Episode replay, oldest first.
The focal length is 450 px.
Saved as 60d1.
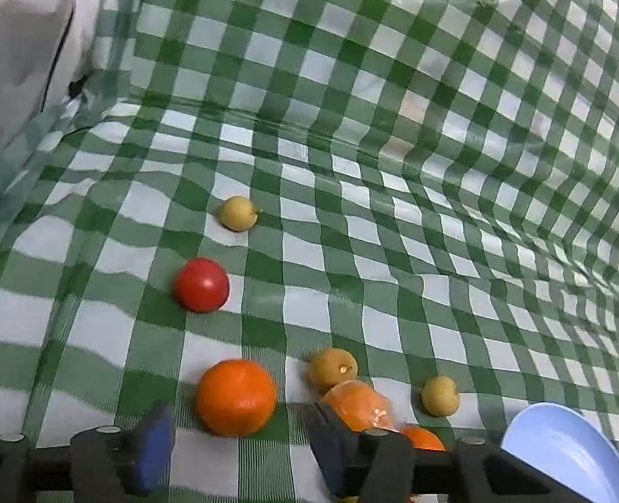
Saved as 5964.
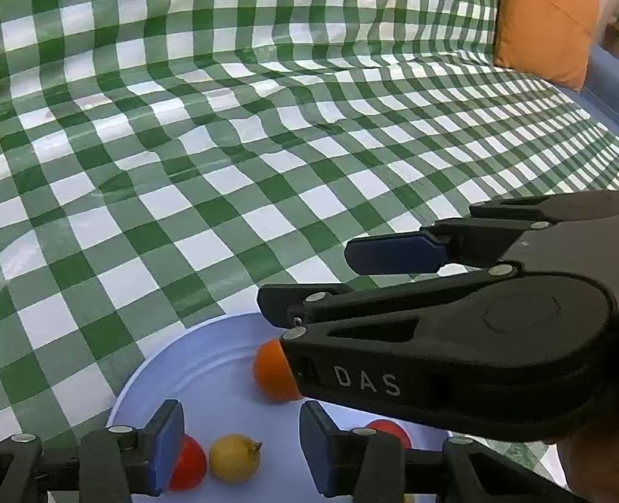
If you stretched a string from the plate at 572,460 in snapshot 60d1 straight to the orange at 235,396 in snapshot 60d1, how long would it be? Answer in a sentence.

The Euclidean distance from the plate at 572,460 in snapshot 60d1 to the orange at 235,396 in snapshot 60d1 measures 27.4 centimeters.

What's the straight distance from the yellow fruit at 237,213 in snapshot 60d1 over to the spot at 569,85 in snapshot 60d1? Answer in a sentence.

The straight-line distance between the yellow fruit at 237,213 in snapshot 60d1 and the spot at 569,85 in snapshot 60d1 is 48.6 centimeters.

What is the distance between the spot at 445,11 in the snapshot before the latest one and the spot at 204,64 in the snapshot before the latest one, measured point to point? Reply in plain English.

Straight-line distance, the spot at 445,11 in the snapshot before the latest one to the spot at 204,64 in the snapshot before the latest one: 26.8 centimeters.

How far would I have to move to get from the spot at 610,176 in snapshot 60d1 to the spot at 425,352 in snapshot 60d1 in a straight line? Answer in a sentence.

The vector from the spot at 610,176 in snapshot 60d1 to the spot at 425,352 in snapshot 60d1 has a length of 49.0 centimeters.

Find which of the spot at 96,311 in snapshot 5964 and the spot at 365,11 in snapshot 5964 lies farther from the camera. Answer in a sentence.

From the camera's viewpoint, the farther of the spot at 96,311 in snapshot 5964 and the spot at 365,11 in snapshot 5964 is the spot at 365,11 in snapshot 5964.

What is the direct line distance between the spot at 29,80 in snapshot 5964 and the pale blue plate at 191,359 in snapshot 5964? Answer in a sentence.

Between the spot at 29,80 in snapshot 5964 and the pale blue plate at 191,359 in snapshot 5964, the distance is 33.4 centimeters.

